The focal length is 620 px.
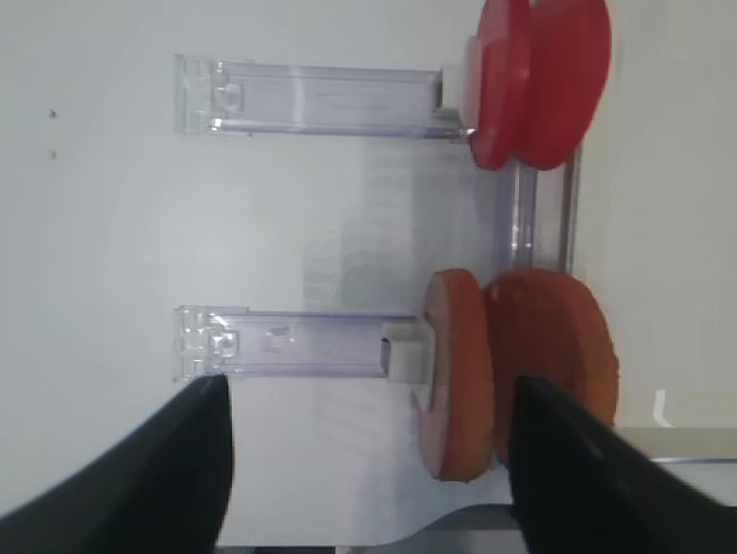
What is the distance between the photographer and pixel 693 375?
0.35 metres

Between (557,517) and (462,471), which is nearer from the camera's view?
(557,517)

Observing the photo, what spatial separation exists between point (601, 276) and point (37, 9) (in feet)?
1.05

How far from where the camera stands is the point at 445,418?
0.25 meters

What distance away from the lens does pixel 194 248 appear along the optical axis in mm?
325

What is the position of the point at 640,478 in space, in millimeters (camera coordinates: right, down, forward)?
(35, 26, 82)

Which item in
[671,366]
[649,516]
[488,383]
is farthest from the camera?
[671,366]

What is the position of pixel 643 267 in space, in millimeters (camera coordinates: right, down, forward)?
(150, -5, 342)

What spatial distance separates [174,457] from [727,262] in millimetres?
342

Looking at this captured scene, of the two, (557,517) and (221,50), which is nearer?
(557,517)

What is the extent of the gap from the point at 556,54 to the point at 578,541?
0.695 feet

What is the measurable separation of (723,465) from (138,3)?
15.80 inches

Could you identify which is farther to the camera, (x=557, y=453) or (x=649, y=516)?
(x=557, y=453)

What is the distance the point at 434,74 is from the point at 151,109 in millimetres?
145

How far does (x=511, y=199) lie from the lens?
0.33m

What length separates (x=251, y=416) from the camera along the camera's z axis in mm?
337

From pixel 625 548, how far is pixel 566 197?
0.910ft

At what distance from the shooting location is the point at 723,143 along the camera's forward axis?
337mm

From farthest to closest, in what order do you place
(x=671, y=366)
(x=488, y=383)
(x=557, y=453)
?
1. (x=671, y=366)
2. (x=488, y=383)
3. (x=557, y=453)

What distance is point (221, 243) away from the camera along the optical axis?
325 mm

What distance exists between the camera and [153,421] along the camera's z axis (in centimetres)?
9.7

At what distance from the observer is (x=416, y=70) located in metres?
0.32

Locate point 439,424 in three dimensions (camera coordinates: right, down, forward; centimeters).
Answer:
(3.0, 6.1, 26.4)
